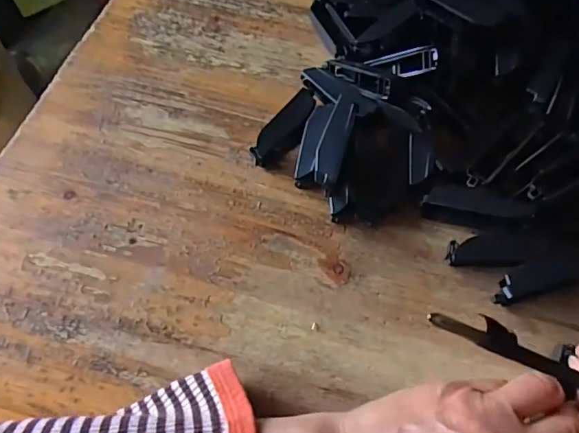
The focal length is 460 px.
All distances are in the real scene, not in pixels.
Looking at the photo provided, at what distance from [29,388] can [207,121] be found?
211 mm

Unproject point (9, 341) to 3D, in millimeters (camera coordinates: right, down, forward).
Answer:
(-169, 75, 288)

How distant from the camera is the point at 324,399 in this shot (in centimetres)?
26.8

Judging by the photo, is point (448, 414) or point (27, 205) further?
point (27, 205)

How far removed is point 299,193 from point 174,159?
3.80 inches

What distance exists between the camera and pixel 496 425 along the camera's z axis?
19.2 cm

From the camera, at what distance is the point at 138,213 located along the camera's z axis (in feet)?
1.07

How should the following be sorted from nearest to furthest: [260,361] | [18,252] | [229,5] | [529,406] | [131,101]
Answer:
[529,406] < [260,361] < [18,252] < [131,101] < [229,5]

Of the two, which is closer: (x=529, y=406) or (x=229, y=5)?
(x=529, y=406)

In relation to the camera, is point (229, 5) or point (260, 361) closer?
point (260, 361)

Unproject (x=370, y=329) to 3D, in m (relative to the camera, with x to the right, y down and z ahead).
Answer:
(0.050, 0.070, 0.283)

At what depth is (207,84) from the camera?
37.7 cm

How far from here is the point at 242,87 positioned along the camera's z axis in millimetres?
374

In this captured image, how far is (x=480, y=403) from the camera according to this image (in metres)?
0.20

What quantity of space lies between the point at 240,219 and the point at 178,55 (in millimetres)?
166

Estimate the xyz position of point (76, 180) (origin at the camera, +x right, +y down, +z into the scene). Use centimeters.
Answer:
(-15.2, -2.6, 33.9)

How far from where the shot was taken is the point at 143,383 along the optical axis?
10.78 inches

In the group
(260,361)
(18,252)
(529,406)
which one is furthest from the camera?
(18,252)

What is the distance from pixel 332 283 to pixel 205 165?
12.9cm

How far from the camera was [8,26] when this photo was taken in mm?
1031

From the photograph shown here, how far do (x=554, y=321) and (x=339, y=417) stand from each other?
0.16 meters

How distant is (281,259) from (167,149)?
125 millimetres

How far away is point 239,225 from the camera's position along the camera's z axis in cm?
31.8
